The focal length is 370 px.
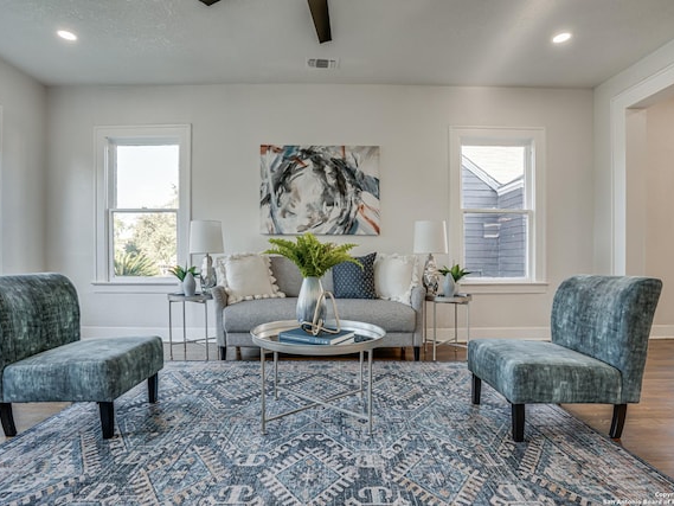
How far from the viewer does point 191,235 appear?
3441mm

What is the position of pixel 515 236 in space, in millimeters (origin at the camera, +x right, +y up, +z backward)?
(1987, 184, -4174)

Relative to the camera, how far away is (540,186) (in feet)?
13.4

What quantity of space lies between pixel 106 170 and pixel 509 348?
4.19 meters

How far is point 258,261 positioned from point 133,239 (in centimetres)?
154

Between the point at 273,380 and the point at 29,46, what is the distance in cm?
357

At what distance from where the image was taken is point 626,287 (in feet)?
6.05

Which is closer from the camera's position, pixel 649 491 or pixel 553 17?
pixel 649 491

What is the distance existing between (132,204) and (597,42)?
4.73 m

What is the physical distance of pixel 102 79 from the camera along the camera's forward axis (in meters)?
3.78

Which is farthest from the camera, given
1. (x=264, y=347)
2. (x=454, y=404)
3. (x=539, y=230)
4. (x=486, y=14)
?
(x=539, y=230)

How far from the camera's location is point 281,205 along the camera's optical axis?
3.92 m

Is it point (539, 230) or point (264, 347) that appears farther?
point (539, 230)

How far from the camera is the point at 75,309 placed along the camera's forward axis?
2275 mm

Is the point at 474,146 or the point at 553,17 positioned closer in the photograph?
the point at 553,17

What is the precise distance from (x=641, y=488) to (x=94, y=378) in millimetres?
2380

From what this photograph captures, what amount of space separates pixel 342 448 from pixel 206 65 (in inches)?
138

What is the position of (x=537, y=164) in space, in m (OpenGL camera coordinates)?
(2.18, 0.97, -4.10)

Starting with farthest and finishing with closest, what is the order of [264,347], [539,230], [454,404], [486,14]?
[539,230], [486,14], [454,404], [264,347]

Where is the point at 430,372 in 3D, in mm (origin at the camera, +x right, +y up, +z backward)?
(718, -922, -2866)

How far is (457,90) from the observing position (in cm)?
405

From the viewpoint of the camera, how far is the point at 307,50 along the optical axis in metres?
3.29

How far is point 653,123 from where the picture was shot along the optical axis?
418cm
